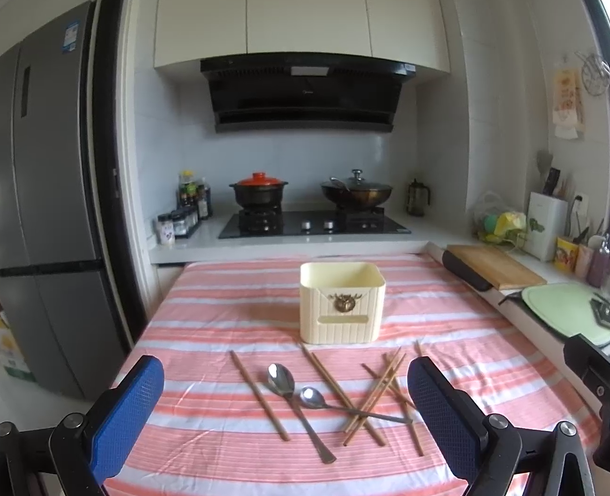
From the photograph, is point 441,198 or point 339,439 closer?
point 339,439

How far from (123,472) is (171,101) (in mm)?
1424

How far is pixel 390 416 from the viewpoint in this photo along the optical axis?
373 mm

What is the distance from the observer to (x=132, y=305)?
3.049ft

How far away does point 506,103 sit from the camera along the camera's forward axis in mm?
922

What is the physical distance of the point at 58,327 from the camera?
93.0cm

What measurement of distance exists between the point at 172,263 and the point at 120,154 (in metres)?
0.44

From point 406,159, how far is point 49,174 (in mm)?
1706

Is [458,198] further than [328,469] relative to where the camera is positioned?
Yes

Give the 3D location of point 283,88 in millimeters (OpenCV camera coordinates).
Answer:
(-87, -733, 1187)

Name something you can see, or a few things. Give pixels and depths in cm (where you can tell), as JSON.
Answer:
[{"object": "wok", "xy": [356, 191], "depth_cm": 113.9}, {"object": "red-lidded pot", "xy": [260, 189], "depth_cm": 115.9}, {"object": "fridge", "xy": [37, 199]}, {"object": "cream utensil holder", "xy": [342, 302], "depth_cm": 52.3}, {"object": "striped tablecloth", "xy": [240, 482], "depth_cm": 26.4}]

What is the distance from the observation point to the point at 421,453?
30.0cm

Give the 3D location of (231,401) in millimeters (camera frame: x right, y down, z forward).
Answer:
(-115, 241, 404)

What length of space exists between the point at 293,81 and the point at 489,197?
0.99m

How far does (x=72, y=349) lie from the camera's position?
970mm

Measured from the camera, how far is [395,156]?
151.0 cm

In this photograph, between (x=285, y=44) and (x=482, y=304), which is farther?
(x=285, y=44)

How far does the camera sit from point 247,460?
0.980 feet
